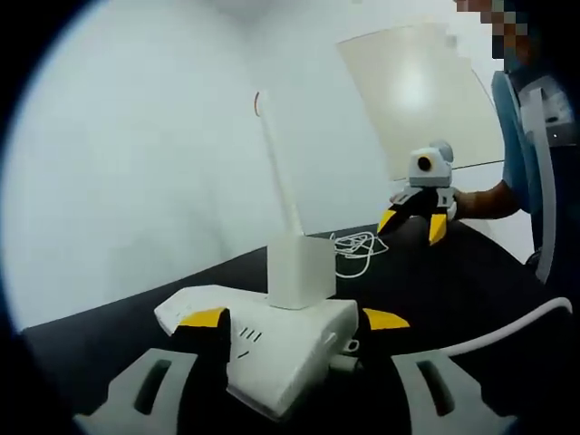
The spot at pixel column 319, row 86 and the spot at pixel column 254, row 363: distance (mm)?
approximately 1002 mm
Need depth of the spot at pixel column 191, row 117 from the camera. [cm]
approximately 55.1 cm
